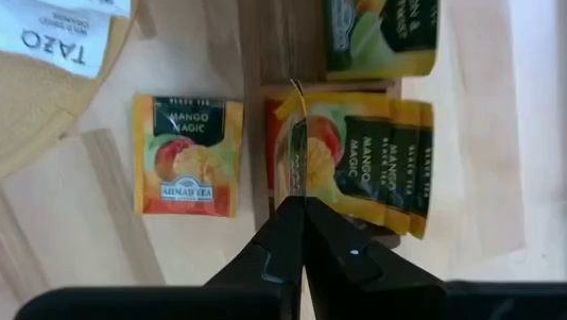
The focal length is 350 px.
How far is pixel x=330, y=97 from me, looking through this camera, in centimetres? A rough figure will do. Maybe 18 centimetres.
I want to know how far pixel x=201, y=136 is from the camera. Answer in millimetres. About 213 millimetres from the camera.
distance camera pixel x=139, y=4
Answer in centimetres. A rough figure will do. 20 centimetres, roughly.
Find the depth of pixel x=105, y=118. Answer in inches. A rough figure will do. Its depth is about 8 inches.
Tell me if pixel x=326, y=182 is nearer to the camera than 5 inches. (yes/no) No
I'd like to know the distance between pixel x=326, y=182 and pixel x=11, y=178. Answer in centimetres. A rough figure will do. Approximately 19 centimetres.
